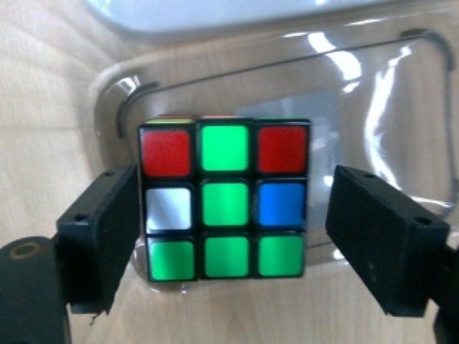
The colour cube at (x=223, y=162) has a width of 0.045 metres.
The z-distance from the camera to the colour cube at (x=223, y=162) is 0.084 metres.
